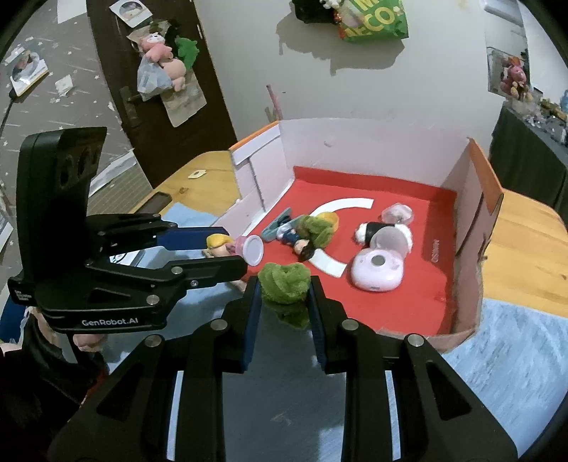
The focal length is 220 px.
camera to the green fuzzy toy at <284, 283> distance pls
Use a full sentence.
The camera sees the green fuzzy toy at <284, 283> at a depth of 11 cm.
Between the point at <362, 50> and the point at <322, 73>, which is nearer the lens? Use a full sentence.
Comparing the point at <322, 73> and the point at <362, 50>, the smaller distance from the camera belongs to the point at <362, 50>.
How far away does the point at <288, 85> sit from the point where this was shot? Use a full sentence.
The point at <288, 85> has a depth from the camera of 113 cm.
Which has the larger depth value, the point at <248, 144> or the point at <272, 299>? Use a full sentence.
Of the point at <248, 144> and the point at <272, 299>, the one farther from the camera is the point at <248, 144>.
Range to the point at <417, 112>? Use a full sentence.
The point at <417, 112> appears at a camera distance of 87 cm.
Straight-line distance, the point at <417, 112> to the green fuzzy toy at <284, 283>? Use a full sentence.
The actual distance between the point at <417, 112> and the green fuzzy toy at <284, 283> is close to 121 cm.
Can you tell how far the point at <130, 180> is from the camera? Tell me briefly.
The scene depth at the point at <130, 180> is 95 cm.
